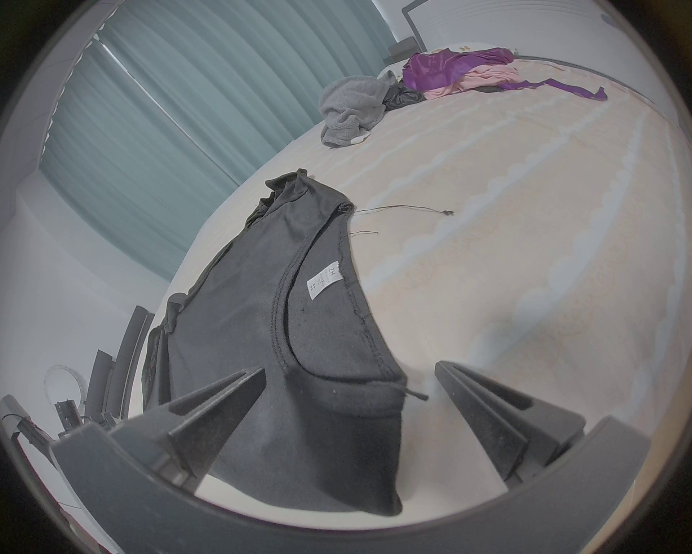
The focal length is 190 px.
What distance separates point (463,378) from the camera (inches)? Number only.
2.5
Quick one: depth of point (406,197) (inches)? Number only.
6.1
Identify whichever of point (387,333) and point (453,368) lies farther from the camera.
point (387,333)
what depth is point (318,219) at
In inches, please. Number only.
7.9
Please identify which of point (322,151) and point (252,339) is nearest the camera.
point (252,339)
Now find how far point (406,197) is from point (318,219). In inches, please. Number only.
3.8
